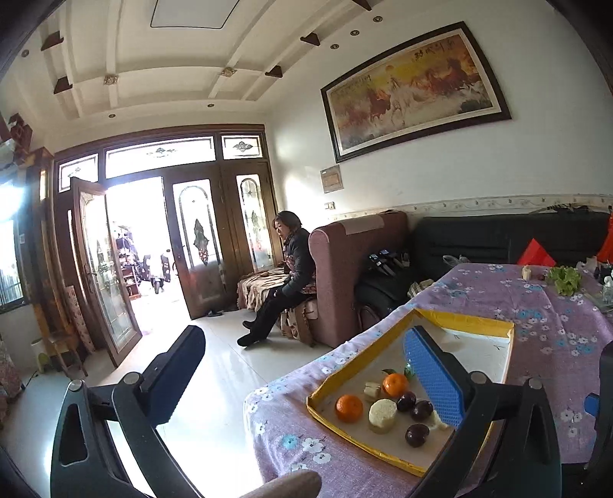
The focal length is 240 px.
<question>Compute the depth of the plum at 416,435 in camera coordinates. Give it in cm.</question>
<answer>~18.0 centimetres.</answer>
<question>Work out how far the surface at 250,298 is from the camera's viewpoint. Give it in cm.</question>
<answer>~253.3 centimetres.</answer>
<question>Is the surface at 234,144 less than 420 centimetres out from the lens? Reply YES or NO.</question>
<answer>YES.</answer>
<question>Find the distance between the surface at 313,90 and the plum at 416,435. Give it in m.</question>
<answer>~3.206 metres.</answer>
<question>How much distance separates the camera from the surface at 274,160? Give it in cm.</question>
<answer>~340.4 centimetres.</answer>
